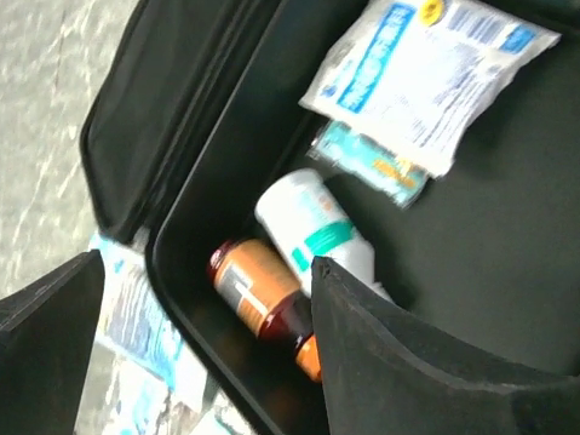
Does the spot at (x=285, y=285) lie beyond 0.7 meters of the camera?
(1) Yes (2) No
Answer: 2
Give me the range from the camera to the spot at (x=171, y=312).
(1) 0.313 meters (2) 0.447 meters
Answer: 1
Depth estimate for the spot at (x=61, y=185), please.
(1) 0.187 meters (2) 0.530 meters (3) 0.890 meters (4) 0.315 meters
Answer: 2
